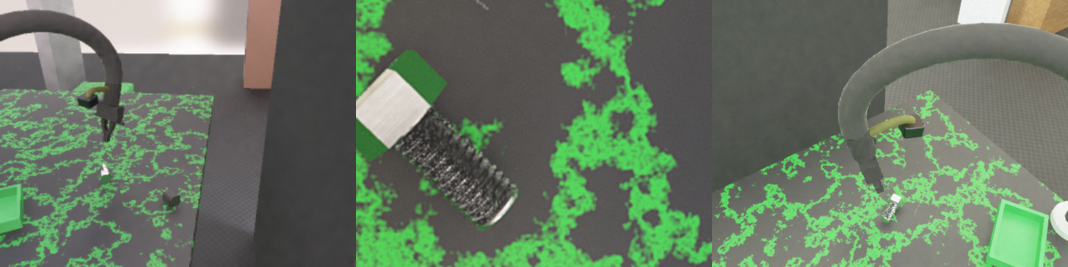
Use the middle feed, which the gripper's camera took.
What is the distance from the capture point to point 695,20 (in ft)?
0.81

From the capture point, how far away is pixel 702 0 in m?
0.25

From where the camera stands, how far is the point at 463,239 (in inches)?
9.35

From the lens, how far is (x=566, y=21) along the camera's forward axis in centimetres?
23.7

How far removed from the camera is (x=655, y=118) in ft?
0.81

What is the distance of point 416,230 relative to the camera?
0.23 m
